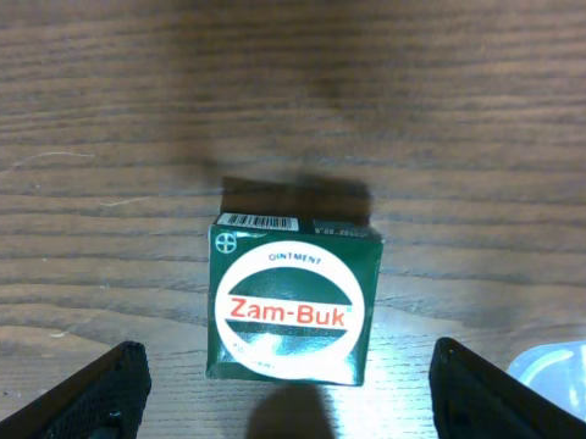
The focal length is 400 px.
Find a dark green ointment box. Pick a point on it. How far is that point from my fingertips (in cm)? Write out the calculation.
Where the fingertips would meet: at (275, 360), depth ≈ 9.5 cm
Dark green ointment box: at (293, 266), depth ≈ 14.0 cm
Ahead = object depth - fingertip depth = 14.0 - 9.5 = 4.5 cm
Right of the fingertips ≈ 0.6 cm
Down from the fingertips ≈ -1.7 cm
Total distance = √(ahead² + right² + down²) = √(4.5² + 0.6² + (-1.7)²) = 4.8 cm
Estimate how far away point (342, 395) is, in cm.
18.5
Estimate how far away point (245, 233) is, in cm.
13.9
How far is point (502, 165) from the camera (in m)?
0.158
